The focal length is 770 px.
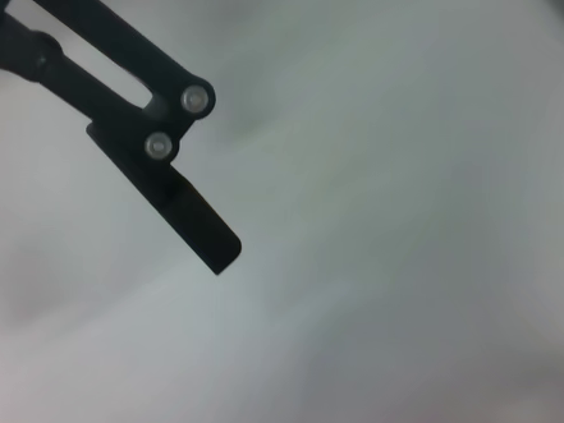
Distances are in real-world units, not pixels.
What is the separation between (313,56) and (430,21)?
0.035 metres

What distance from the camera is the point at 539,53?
217 millimetres

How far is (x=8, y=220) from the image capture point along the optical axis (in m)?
0.215

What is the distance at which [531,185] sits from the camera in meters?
0.210

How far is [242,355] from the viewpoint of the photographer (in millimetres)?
205

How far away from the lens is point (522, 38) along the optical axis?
0.716 ft

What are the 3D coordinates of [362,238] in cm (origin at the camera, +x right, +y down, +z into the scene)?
(2.2, 0.7, 20.9)

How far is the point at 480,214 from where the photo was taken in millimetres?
209

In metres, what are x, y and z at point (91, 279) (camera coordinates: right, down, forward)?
(-0.051, 0.018, 0.211)

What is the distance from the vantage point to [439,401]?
0.200 m

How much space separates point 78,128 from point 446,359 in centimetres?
11.9

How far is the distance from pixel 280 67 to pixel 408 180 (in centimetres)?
4.9

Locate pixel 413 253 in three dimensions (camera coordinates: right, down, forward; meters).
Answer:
(0.035, 0.011, 0.208)

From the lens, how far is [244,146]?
21.6cm

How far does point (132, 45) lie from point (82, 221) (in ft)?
0.316

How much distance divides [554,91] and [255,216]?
90mm

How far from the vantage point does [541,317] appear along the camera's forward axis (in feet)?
0.666

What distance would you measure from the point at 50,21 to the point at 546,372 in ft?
0.549
